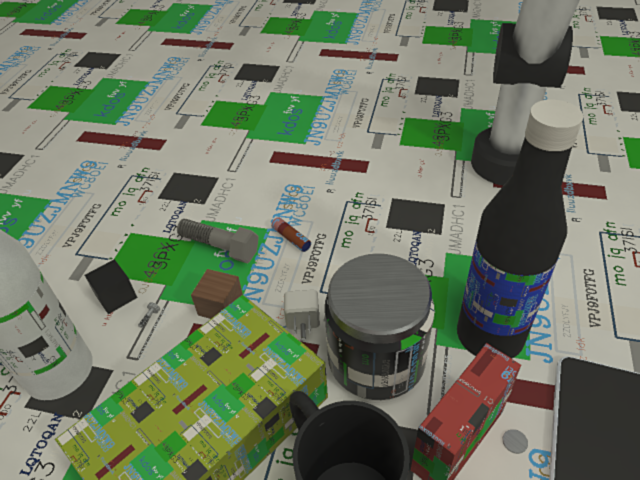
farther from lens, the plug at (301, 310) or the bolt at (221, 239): The bolt.
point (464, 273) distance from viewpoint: 552 millimetres.
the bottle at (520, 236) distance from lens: 379 millimetres.
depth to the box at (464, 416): 371 millimetres.
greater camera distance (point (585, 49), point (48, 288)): Point (585, 49).
